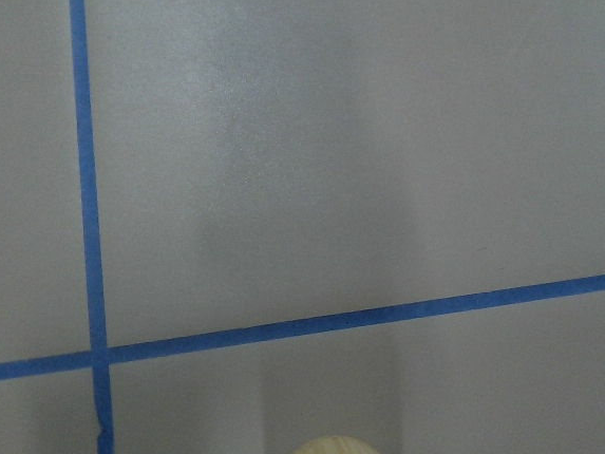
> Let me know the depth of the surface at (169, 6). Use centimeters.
33.9 centimeters
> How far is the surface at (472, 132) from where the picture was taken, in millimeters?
334 millimeters
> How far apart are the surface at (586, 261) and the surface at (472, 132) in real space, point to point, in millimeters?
115 millimeters
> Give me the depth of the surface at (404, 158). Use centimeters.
32.9 centimeters
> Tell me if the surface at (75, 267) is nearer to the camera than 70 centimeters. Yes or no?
yes
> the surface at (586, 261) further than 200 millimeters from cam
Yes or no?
yes
